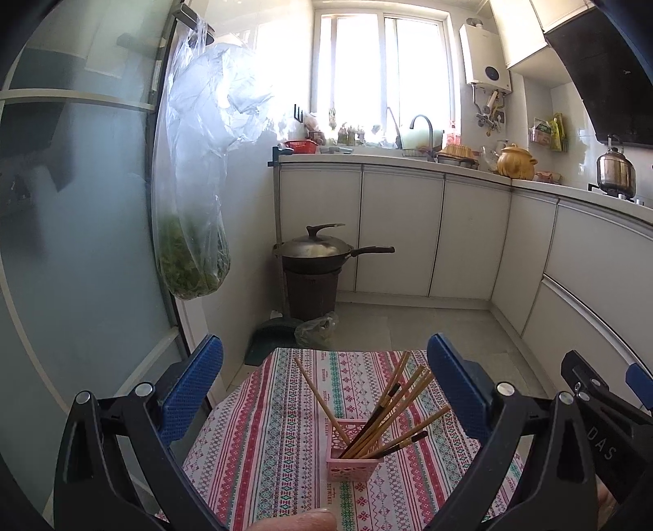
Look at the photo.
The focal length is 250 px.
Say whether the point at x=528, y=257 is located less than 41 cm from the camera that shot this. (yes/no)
No
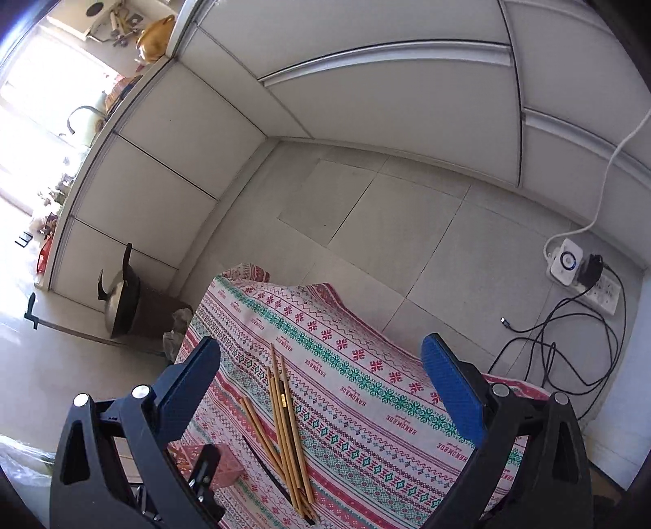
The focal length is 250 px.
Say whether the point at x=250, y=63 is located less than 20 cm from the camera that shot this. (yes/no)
No
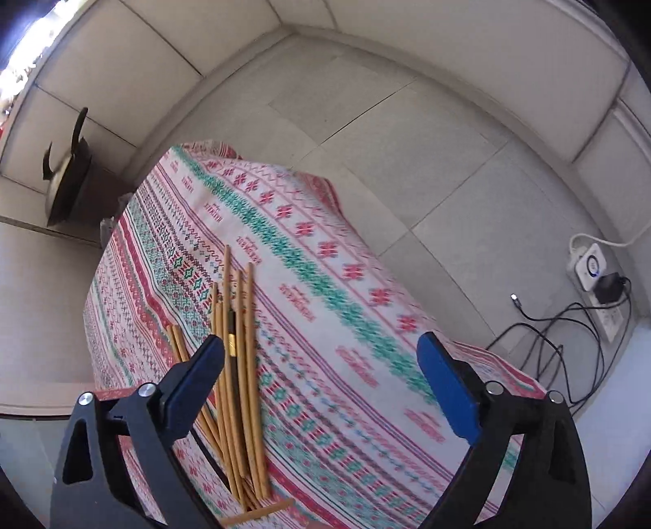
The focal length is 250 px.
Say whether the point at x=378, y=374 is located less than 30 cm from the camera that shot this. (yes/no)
Yes
